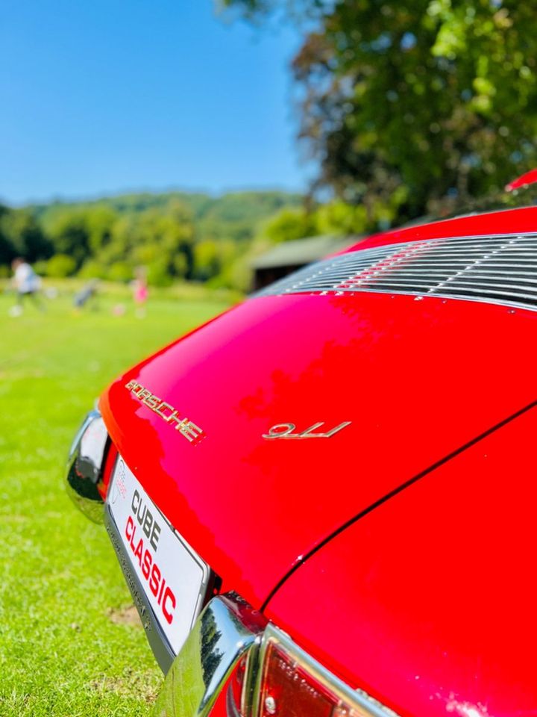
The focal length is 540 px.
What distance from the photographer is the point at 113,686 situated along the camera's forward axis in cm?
163

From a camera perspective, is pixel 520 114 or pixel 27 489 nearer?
pixel 27 489

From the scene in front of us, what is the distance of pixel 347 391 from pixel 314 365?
178mm

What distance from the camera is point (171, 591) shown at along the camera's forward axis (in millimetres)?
1138

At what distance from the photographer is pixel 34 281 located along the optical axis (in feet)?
54.7

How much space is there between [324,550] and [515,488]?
0.32 meters

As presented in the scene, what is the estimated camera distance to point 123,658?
177cm

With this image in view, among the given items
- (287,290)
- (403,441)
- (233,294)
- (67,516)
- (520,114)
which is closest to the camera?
(403,441)

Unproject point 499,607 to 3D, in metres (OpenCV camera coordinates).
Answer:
(0.31, 0.34, 0.73)

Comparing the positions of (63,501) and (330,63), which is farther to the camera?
(330,63)

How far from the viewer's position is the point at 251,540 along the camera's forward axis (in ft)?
3.07

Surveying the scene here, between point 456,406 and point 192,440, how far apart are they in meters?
0.59

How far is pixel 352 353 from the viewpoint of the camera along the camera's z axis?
1.30 metres

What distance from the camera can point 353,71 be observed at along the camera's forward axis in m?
14.2

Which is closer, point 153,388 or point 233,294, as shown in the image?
point 153,388

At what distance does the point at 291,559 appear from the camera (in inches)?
34.1

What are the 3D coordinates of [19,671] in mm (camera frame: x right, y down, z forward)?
(-759, 952, 1651)

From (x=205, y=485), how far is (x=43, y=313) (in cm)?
1693

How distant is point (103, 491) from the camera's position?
1.78 m

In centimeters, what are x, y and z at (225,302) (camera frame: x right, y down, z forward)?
(-344, -446, 4359)

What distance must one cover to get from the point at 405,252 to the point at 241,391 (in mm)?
841

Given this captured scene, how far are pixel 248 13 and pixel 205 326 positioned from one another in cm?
1263

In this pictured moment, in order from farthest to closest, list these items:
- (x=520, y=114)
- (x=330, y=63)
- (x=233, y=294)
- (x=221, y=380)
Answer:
(x=233, y=294) → (x=330, y=63) → (x=520, y=114) → (x=221, y=380)
